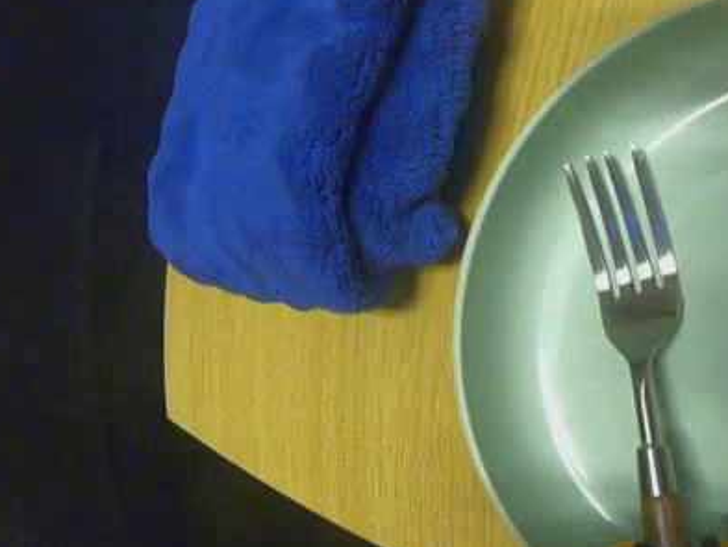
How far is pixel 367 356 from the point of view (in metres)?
0.238

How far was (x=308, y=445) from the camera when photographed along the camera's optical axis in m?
0.266

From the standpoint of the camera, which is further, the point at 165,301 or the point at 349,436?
the point at 165,301

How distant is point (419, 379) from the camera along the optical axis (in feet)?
0.712

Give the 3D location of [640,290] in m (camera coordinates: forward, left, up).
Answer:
(0.149, -0.073, -0.005)

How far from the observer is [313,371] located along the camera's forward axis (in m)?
0.263

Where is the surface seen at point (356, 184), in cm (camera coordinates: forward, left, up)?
(18.6, 0.3, 3.0)

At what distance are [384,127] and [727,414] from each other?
138mm

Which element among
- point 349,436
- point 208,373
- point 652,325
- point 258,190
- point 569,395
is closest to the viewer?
point 652,325

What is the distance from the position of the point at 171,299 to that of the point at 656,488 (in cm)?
33.2

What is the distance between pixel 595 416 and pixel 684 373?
0.100 ft

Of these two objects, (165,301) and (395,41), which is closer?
(395,41)

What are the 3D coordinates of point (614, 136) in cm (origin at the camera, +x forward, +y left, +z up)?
(15.4, -6.6, 4.5)

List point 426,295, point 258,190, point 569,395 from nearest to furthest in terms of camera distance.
point 569,395
point 258,190
point 426,295

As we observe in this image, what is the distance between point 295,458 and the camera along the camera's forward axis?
0.896 ft

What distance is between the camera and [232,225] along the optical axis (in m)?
0.211

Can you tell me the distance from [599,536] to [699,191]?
11.7cm

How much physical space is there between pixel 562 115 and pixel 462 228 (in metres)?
0.062

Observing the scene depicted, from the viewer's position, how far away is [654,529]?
0.124 m

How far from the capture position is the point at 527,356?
0.172 metres

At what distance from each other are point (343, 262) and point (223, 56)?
0.116 meters

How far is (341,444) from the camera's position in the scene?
24.8 cm

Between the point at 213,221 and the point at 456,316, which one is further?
the point at 213,221
